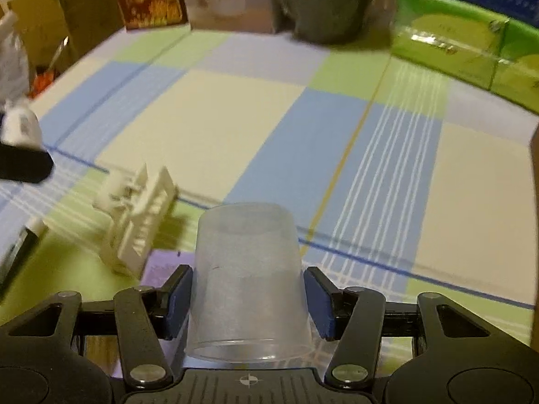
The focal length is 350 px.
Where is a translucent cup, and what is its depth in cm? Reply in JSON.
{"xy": [248, 306], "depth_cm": 12.0}
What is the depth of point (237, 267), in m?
0.13
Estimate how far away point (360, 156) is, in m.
0.28
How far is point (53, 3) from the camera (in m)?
0.83
